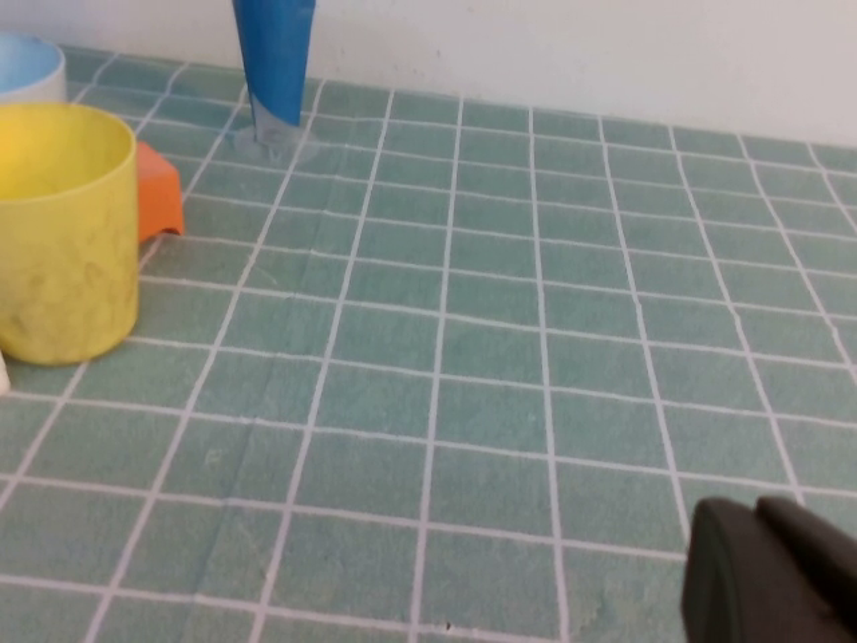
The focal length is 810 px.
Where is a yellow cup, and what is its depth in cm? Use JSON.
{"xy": [60, 228], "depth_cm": 29.3}
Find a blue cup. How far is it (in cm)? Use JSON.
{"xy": [24, 68], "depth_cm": 38.4}
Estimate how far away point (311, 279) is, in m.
0.400
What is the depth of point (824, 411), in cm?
36.9
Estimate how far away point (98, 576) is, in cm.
26.9
